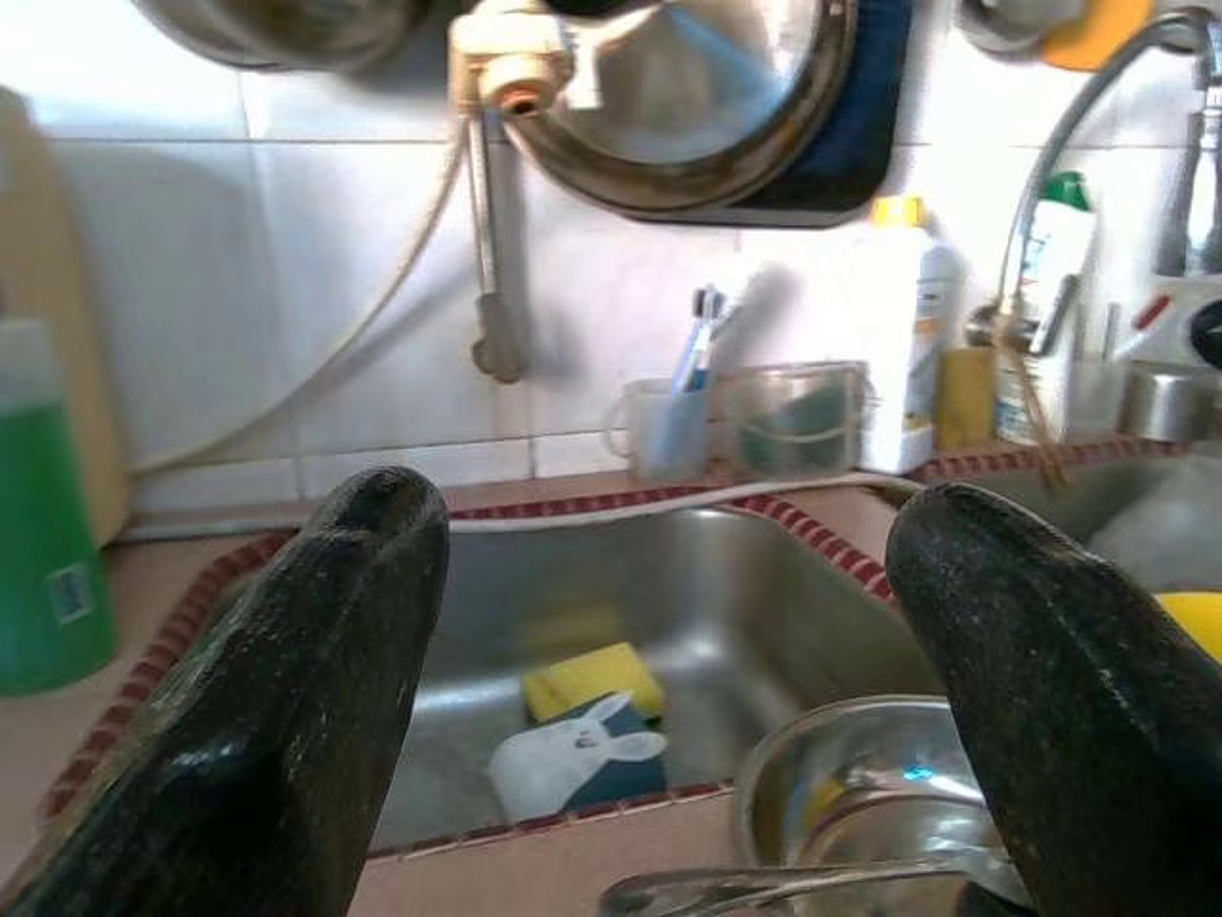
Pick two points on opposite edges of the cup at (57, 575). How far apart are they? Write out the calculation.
Real size ≈ 14.8 cm
Opposite edges: (57, 375), (57, 684)
Size in pixels = 684 - 375 = 309 px
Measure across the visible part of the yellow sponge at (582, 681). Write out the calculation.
Real size ≈ 10.2 cm
Opposite edges: (523, 683), (655, 680)
Size in pixels = sqrt((655 - 523)^2 + (683 - 680)^2) = 132 px
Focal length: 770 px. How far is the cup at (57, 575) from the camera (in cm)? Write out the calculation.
Depth = focal length * real size / size in pixels = 770 * 14.8 / 309 = 36.9 cm
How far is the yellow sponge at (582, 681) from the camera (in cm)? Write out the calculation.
Depth = focal length * real size / size in pixels = 770 * 10.2 / 132 = 59.5 cm
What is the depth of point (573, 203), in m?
0.623
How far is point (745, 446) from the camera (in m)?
0.613
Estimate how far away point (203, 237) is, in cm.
56.3
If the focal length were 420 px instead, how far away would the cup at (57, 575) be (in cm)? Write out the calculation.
Depth = focal length * real size / size in pixels = 420 * 14.8 / 309 = 20.1 cm
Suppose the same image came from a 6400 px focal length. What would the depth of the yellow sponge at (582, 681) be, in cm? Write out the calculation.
Depth = focal length * real size / size in pixels = 6400 * 10.2 / 132 = 494.5 cm
